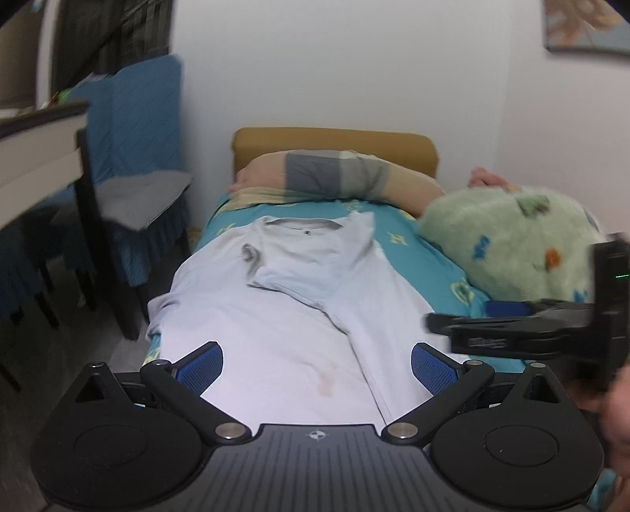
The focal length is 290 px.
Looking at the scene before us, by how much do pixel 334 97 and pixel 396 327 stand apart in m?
1.042

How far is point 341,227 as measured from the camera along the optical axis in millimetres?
635

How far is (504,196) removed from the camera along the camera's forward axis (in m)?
0.529

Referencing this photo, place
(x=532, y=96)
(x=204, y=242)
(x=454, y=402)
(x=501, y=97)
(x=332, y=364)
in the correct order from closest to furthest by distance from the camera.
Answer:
1. (x=454, y=402)
2. (x=332, y=364)
3. (x=204, y=242)
4. (x=532, y=96)
5. (x=501, y=97)

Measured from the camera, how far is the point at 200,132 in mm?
1098

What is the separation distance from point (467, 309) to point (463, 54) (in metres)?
1.203

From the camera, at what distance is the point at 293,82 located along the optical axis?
1.012m

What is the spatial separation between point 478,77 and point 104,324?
1.890 meters

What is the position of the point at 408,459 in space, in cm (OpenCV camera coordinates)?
(1.9, 3.8, 5.0)

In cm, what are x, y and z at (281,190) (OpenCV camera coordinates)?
(-9.9, -23.1, 78.2)

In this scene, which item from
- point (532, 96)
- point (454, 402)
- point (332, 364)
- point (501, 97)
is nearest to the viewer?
point (454, 402)

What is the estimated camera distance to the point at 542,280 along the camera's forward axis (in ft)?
1.352

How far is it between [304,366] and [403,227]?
513 mm

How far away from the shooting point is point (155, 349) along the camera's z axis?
36.9cm

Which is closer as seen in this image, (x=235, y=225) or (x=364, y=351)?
(x=364, y=351)

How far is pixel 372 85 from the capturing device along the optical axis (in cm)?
102.4

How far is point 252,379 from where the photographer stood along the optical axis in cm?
30.9

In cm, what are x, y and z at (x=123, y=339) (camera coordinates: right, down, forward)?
(-68.0, 22.6, 84.8)

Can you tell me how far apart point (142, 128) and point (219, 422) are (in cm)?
121.3

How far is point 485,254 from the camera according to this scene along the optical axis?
508 millimetres

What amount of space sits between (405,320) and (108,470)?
395 millimetres

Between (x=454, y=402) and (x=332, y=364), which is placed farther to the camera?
(x=332, y=364)

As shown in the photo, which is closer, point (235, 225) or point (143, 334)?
point (235, 225)
